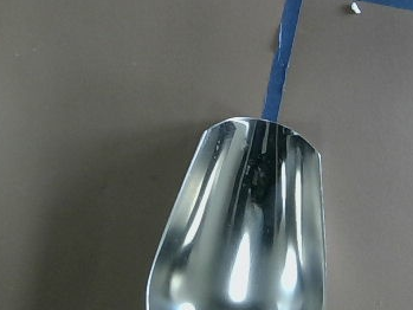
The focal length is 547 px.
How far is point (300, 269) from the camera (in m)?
0.316
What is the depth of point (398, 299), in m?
0.337
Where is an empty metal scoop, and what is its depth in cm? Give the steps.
Pixel: (238, 270)
Opposite edges: (159, 247), (324, 247)
Apparent span = 324 - 159 = 165 px
Real span ≈ 9.7 cm
Distance = focal length * real span / apparent span = 547 * 9.7 / 165 = 32.2 cm
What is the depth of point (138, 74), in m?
0.343
